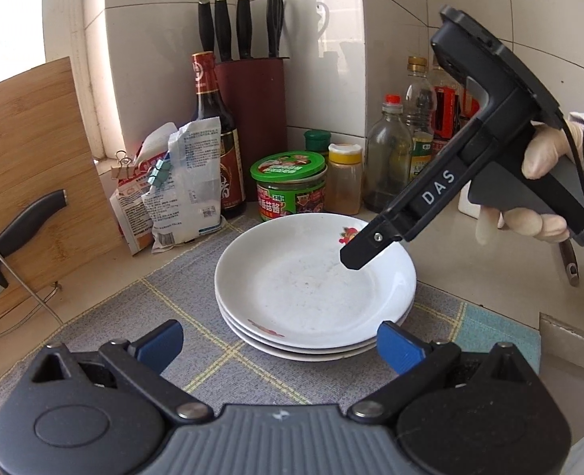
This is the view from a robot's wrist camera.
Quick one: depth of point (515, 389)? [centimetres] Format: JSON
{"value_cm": 5.2}
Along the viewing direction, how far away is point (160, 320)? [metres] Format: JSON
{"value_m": 0.271}
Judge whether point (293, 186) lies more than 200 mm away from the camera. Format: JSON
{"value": true}
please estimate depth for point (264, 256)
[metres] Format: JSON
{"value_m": 0.312}
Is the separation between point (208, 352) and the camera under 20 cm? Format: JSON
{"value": false}
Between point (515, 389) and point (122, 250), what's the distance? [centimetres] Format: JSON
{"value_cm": 44.8}
